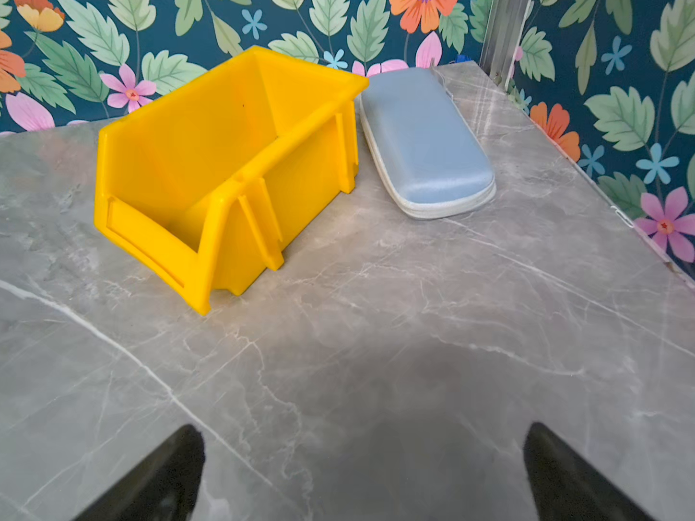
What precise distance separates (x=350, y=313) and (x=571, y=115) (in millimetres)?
330

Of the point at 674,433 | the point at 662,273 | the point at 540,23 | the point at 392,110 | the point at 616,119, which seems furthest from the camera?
the point at 540,23

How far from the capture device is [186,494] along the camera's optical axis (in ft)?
0.293

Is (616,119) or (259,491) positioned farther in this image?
(616,119)

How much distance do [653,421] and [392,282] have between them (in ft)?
0.492

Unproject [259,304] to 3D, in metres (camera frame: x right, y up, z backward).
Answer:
(-0.057, -0.027, -0.217)

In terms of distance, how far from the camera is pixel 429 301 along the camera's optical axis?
8.18 inches

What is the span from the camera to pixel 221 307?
218mm

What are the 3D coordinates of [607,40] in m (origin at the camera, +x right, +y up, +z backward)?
(0.238, 0.189, -0.284)

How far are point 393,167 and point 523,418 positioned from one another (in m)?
0.167

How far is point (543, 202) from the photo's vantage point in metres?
0.250

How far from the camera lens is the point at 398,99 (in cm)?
27.8

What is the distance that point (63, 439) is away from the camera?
179 mm

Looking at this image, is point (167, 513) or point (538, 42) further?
point (538, 42)

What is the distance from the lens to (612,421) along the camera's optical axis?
0.159 meters

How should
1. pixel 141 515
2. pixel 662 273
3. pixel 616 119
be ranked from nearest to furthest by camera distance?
pixel 141 515, pixel 662 273, pixel 616 119

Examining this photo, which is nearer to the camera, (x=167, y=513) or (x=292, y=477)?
(x=167, y=513)

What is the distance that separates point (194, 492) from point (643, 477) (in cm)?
19.0

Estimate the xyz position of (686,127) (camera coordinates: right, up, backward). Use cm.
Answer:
(25.9, 9.5, -23.5)

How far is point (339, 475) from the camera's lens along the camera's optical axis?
158 millimetres

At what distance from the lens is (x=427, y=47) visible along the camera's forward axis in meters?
0.411

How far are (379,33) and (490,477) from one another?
1.413 feet

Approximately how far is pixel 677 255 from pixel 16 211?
562 millimetres
